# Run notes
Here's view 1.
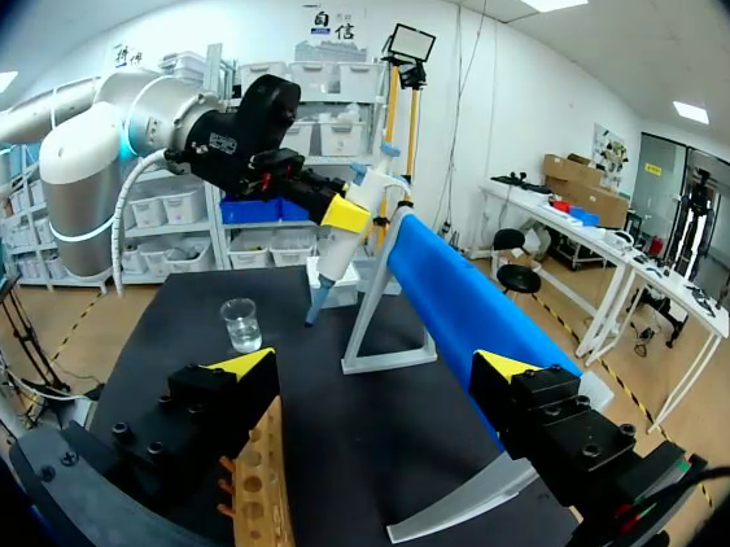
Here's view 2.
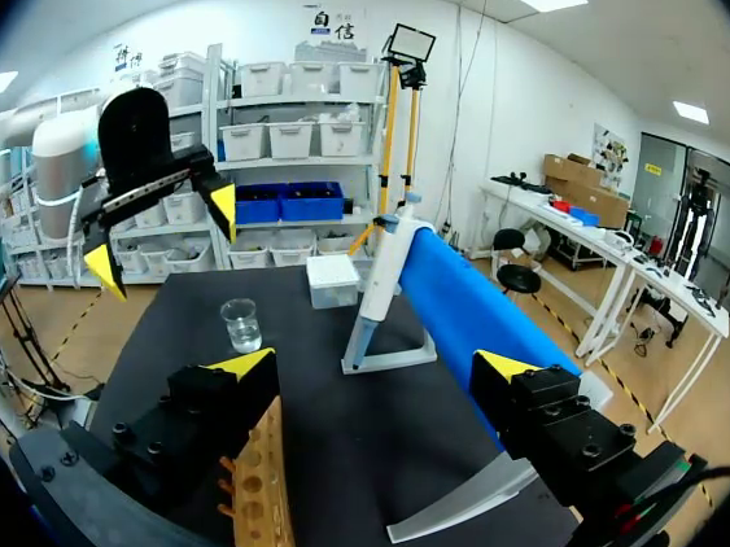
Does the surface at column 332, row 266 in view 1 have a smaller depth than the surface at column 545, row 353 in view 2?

no

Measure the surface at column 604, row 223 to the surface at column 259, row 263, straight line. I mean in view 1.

around 337.9 centimetres

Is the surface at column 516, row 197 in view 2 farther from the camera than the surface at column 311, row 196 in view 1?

yes

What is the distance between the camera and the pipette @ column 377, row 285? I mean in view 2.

around 29.2 centimetres

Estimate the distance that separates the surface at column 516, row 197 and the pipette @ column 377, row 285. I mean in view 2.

around 206.6 centimetres

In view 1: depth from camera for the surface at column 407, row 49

around 119.7 centimetres

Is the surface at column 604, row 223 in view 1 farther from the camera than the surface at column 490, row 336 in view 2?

yes

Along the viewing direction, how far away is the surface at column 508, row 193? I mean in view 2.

around 192.9 centimetres

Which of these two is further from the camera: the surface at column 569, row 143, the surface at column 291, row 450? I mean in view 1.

the surface at column 569, row 143

